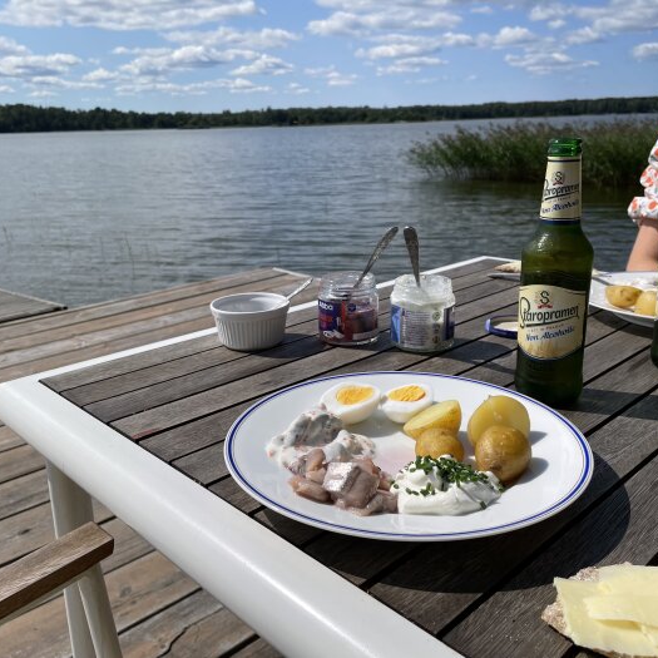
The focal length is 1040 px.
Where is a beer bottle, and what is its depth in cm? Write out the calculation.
Pixel: (555, 286)
Endpoints: (548, 404), (565, 138)
Size in the image = sqrt((565 - 548)^2 + (404 - 138)^2) = 267 px
Actual size ≈ 21.1 cm
Depth = focal length * actual size / size in the image = 1040 * 21.1 / 267 = 82.2 cm
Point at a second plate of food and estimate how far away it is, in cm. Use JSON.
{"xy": [651, 287], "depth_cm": 115.5}
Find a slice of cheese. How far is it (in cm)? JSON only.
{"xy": [598, 629], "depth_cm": 60.0}
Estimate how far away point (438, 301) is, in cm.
102.9
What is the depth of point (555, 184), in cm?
79.6
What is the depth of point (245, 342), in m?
1.06
